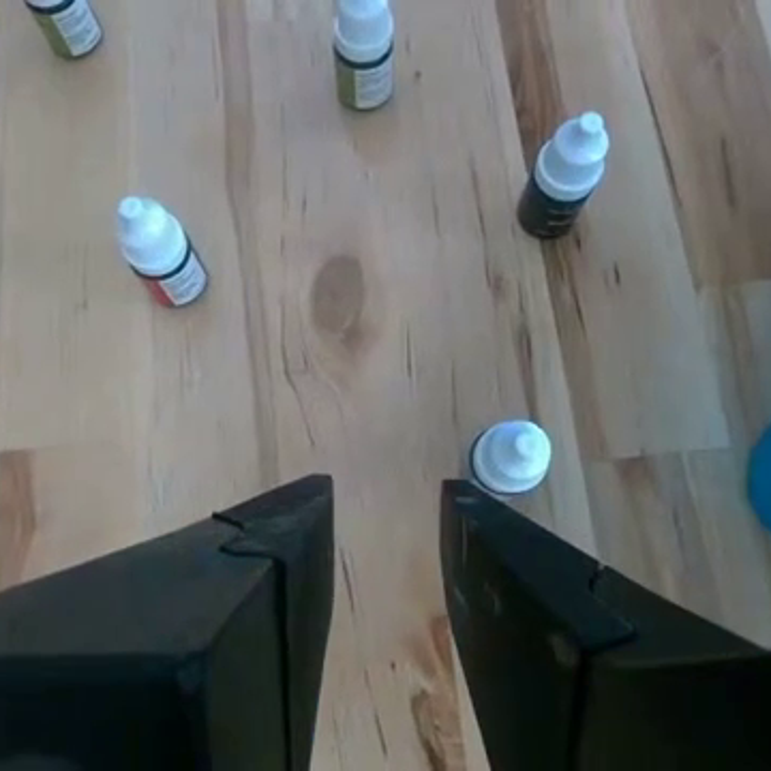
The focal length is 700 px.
closer object to fingertips the tiny bottle at (369,65) vs the white cap at (568,170)	the white cap
